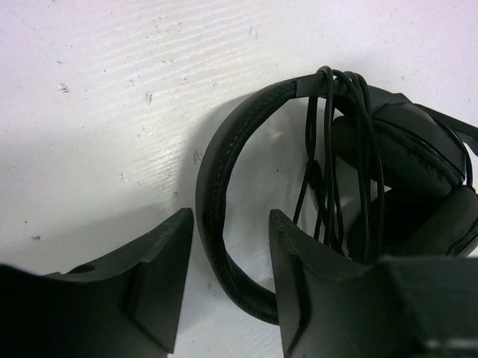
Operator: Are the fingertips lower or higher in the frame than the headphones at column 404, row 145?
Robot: Lower.
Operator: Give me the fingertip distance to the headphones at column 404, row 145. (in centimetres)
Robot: 10.8 cm.
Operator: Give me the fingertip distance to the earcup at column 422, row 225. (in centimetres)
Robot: 11.9 cm.
